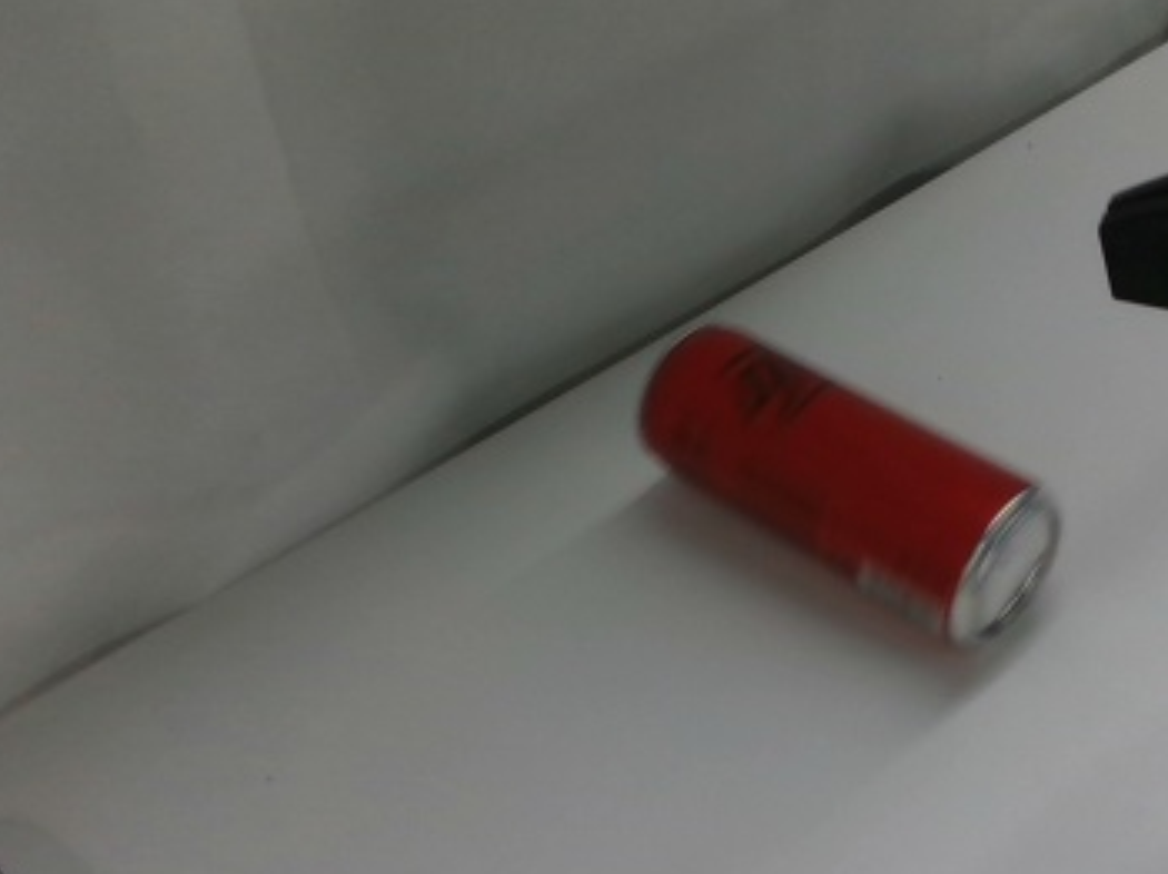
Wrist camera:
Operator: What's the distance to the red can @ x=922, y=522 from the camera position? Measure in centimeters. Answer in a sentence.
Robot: The red can @ x=922, y=522 appears at a camera distance of 43.3 cm.
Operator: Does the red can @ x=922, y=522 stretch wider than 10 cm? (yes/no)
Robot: no
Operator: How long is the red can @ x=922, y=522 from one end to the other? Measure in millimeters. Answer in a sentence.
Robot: A ruler laid along the red can @ x=922, y=522 would read about 138 mm.
